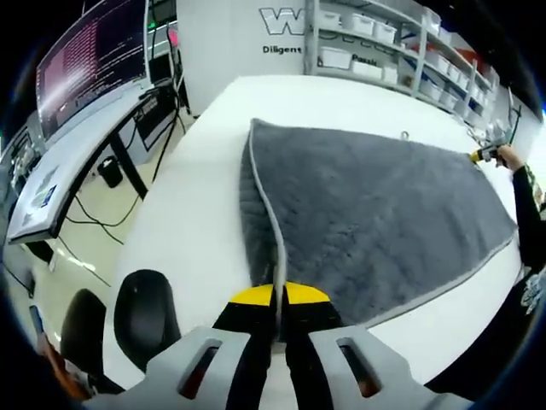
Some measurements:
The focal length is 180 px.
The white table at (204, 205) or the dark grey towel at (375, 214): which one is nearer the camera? The dark grey towel sits closer.
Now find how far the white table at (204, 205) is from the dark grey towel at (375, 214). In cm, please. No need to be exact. 19 cm or so.
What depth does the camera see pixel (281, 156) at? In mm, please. 231 mm or so.
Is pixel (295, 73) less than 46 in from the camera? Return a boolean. false
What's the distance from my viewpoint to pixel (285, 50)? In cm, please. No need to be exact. 181 cm, roughly.
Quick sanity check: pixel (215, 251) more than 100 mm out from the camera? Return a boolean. true
